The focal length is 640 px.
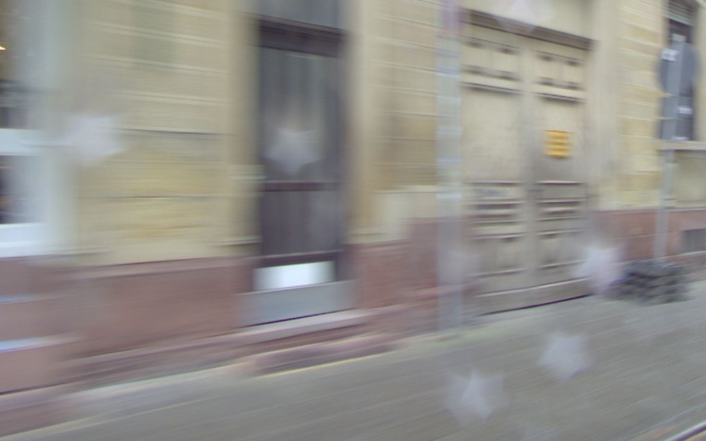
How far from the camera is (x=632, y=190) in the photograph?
24.2 feet

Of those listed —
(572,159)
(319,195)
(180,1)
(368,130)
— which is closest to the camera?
(180,1)

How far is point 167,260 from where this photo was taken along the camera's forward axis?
450cm

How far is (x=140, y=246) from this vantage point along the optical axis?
4.41m

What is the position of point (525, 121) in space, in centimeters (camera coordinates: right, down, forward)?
(186, -102, 665)

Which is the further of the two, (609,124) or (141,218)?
(609,124)

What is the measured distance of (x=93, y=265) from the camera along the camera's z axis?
4.25 meters

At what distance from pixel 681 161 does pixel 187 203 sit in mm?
6546

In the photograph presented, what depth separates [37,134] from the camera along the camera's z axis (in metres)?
4.64

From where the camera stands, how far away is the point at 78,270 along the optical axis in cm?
419

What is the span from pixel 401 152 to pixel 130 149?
216cm

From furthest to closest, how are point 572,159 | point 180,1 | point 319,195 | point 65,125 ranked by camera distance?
point 572,159 > point 319,195 > point 180,1 > point 65,125

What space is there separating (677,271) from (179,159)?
5.54m

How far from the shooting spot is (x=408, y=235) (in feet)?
18.1

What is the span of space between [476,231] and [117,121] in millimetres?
3467

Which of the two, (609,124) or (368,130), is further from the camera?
(609,124)

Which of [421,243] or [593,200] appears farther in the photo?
[593,200]

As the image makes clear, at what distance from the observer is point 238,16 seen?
185 inches

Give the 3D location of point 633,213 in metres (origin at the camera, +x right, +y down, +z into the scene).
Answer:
(3.37, -0.06, 7.29)

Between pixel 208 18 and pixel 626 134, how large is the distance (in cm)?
509

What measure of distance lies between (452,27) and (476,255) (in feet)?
7.14

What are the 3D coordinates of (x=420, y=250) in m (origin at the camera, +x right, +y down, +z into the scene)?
(0.60, 0.26, 5.60)

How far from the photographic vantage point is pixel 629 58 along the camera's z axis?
7.35 meters
